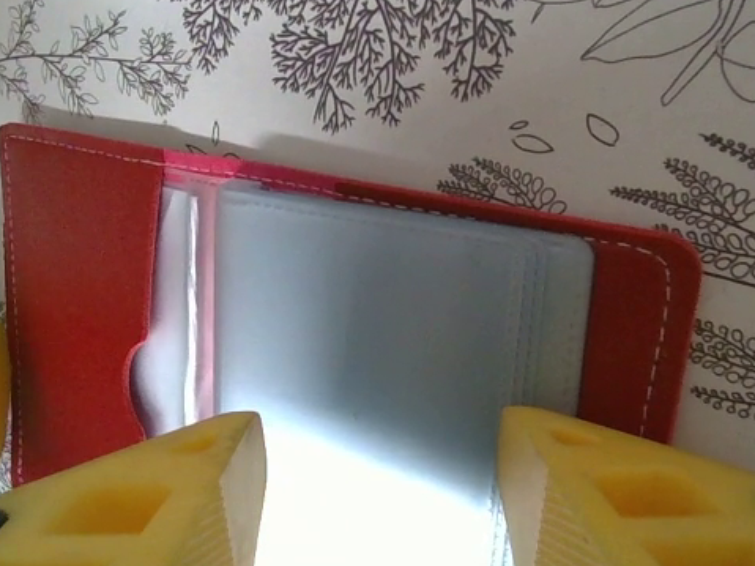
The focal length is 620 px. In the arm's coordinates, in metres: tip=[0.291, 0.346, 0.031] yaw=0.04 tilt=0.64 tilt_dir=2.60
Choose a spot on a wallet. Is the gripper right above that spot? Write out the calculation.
Wallet: pixel (284, 238)
Going straight down, the gripper lands at: (418, 409)
Offset right in the image: about -0.026 m
Offset up in the image: about 0.027 m
Image right, in the arm's axes = (cos(yaw), sin(yaw)) = (cos(0.04), sin(0.04)) = (0.999, 0.040)
Image up, in the arm's axes = (-sin(yaw), cos(yaw)) = (-0.040, 0.999)
Move = offset right * image right + offset up * image up = -0.026 * (0.999, 0.040) + 0.027 * (-0.040, 0.999) = (-0.027, 0.026) m
Goal = tip + move = (0.291, 0.346) + (-0.027, 0.026) = (0.264, 0.372) m
Length of the move = sqrt((-0.027)^2 + 0.026^2) = 0.037 m
Lined up (within 0.02 m)? 0.037 >= 0.02, so no
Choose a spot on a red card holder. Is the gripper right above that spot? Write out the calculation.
Red card holder: pixel (81, 194)
Going straight down, the gripper lands at: (418, 409)
Offset right in the image: about -0.085 m
Offset up in the image: about 0.033 m
Image right, in the arm's axes = (cos(yaw), sin(yaw)) = (cos(0.04), sin(0.04)) = (0.999, 0.040)
Image up, in the arm's axes = (-sin(yaw), cos(yaw)) = (-0.040, 0.999)
Move = offset right * image right + offset up * image up = -0.085 * (0.999, 0.040) + 0.033 * (-0.040, 0.999) = (-0.086, 0.030) m
Goal = tip + move = (0.291, 0.346) + (-0.086, 0.030) = (0.205, 0.376) m
Length of the move = sqrt((-0.086)^2 + 0.030^2) = 0.091 m
Lined up (within 0.02 m)? 0.091 >= 0.02, so no
